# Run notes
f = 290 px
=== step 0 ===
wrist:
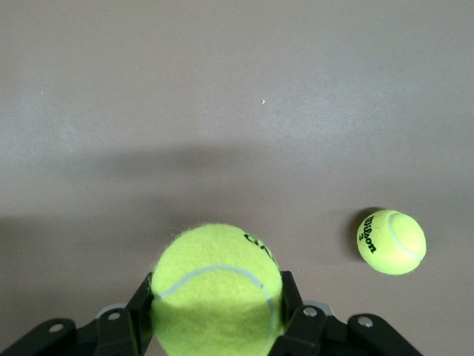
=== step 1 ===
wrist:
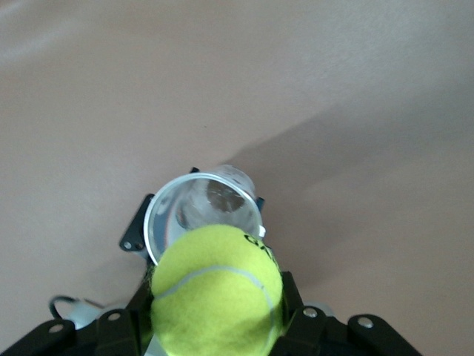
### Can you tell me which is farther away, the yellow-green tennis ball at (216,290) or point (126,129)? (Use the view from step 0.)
point (126,129)

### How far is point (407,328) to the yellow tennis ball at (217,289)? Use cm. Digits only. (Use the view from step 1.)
42.1

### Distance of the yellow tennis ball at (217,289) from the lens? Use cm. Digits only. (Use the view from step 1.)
11.3

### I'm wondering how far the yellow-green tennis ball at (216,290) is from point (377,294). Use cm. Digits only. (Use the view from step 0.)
31.6

